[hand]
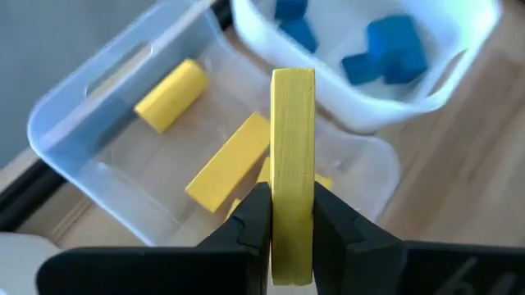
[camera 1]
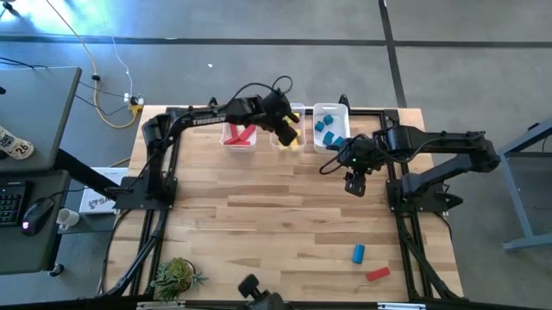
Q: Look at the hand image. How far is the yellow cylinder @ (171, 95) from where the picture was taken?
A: 8 inches.
